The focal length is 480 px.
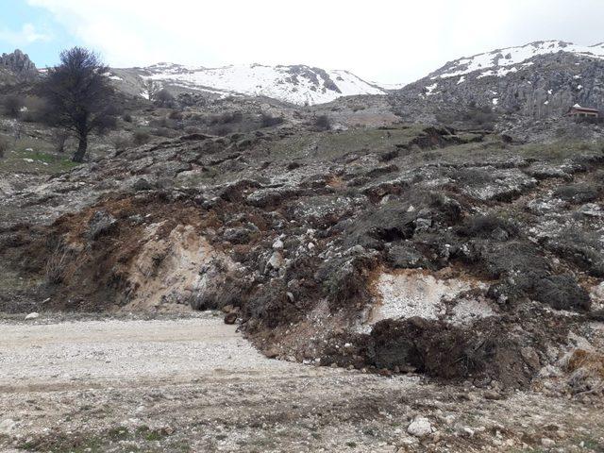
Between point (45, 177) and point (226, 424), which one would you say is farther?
point (45, 177)

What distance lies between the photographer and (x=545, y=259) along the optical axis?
41.3ft

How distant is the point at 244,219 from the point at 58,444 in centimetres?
1303

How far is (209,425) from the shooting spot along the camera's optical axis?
718cm

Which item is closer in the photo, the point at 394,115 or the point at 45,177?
the point at 45,177

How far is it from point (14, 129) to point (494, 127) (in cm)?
4607

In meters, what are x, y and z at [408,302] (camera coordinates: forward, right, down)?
(11.32, 2.48, 1.77)

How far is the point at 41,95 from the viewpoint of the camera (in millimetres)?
43375

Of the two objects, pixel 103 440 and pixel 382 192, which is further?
pixel 382 192

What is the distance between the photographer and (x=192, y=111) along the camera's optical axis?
67062 millimetres

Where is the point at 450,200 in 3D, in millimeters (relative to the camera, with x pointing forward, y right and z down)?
(15484, 4747, -829)

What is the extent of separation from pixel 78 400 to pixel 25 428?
102 centimetres

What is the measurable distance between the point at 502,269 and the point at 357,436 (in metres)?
6.69

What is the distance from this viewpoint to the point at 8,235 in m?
20.3

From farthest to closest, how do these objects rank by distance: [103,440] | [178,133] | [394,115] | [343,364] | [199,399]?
[394,115] → [178,133] → [343,364] → [199,399] → [103,440]

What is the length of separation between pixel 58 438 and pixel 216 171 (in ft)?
73.5

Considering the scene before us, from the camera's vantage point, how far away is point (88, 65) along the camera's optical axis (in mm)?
39281

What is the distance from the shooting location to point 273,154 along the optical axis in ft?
102

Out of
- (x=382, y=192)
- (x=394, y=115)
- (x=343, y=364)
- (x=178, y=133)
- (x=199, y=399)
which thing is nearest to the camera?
(x=199, y=399)

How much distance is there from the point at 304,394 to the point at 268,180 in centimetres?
1602

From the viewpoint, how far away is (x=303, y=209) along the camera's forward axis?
1930 cm

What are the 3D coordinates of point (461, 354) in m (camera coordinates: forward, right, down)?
(9.67, 3.17, 2.55)

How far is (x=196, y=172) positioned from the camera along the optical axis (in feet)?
91.7
